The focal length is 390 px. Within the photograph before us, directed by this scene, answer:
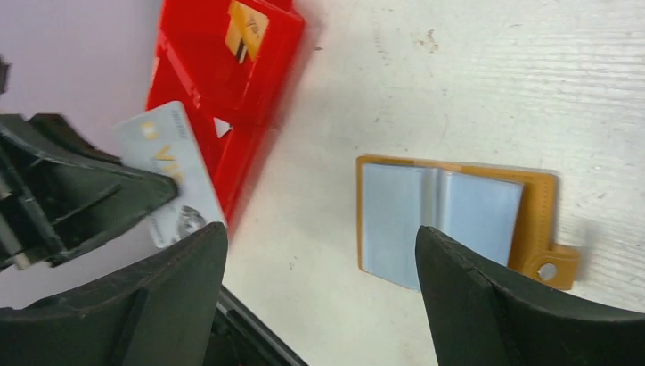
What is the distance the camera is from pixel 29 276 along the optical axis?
0.641 m

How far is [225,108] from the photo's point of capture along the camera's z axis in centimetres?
40.0

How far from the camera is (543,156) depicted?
22.5 cm

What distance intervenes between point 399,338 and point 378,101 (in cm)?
20.3

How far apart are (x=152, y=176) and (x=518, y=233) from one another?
0.234 meters

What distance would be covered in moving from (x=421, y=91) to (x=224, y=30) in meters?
0.311

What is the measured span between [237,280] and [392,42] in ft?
1.339

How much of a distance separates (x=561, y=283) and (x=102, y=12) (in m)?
0.710

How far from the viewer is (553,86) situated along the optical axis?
0.217 metres

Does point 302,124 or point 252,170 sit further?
point 252,170

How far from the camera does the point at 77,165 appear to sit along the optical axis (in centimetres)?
24.7

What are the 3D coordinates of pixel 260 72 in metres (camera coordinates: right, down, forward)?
(-0.061, -0.109, 0.383)

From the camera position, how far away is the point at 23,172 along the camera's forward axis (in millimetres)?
245

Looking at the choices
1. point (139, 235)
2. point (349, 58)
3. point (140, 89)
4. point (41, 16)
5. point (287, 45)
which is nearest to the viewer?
point (349, 58)

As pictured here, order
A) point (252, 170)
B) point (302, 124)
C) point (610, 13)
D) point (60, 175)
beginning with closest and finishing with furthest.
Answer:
point (610, 13) < point (60, 175) < point (302, 124) < point (252, 170)

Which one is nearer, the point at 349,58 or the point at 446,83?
the point at 446,83

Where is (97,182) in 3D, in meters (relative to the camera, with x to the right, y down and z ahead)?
(-0.146, 0.000, 0.251)

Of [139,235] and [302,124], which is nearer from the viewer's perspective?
[302,124]

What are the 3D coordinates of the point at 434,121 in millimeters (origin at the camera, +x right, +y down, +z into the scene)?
(82, -44, 280)

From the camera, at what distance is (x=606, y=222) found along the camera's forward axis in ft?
0.670

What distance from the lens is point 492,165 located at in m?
0.250

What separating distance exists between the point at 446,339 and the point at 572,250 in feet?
0.497

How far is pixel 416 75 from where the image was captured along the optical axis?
0.943ft
